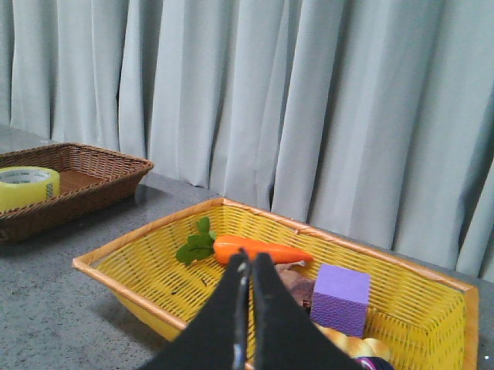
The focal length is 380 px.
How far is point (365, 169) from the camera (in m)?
0.67
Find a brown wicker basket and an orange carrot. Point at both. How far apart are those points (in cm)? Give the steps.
Brown wicker basket: at (82, 188), depth ≈ 59.7 cm
Orange carrot: at (227, 246), depth ≈ 53.4 cm
Gap in the image plane ≈ 24.4 cm
Depth gap = 59.7 − 53.4 = 6.3 cm
Distance = √(gap in the image plane² + depth gap²) = √(24.4² + 6.3²) = 25.2 cm
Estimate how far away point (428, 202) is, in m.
0.66
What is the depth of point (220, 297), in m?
0.09
